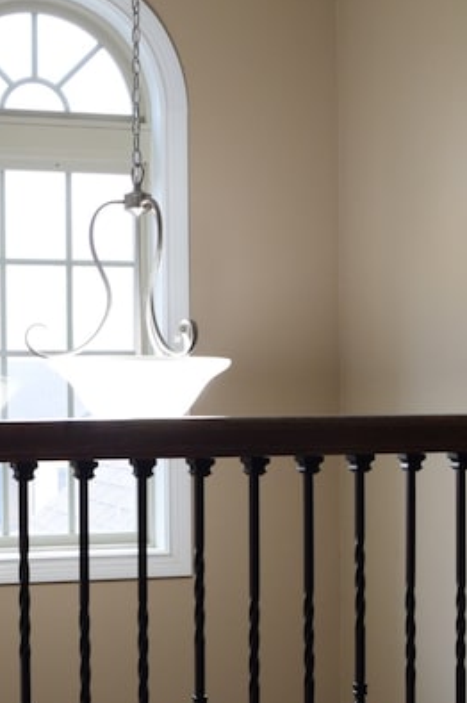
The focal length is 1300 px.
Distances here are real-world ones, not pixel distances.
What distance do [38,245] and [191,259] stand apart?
53 centimetres

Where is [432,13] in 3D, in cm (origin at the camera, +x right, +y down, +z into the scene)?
(60, -102, 411)

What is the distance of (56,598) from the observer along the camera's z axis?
4.22 meters

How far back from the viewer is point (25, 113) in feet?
14.6

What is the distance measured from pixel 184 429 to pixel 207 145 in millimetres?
2872

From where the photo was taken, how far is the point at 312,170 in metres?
4.69

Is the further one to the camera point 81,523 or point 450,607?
point 450,607

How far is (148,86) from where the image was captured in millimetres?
4561

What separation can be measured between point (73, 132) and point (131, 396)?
1.68m

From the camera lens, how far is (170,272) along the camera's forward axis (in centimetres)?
448

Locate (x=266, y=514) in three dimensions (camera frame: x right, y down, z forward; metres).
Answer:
(0.11, 0.57, 4.51)

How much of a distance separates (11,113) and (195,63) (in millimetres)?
651

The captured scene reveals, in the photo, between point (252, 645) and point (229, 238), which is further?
point (229, 238)

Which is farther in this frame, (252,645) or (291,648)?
(291,648)

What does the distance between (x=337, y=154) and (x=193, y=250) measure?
2.14ft

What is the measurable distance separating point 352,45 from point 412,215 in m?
0.76

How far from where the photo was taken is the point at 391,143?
437 cm

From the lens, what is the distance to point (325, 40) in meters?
4.72

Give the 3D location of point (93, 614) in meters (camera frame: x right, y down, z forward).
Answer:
(-0.47, 0.88, 4.29)

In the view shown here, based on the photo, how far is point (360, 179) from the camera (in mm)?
4560

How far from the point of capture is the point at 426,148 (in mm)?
4145
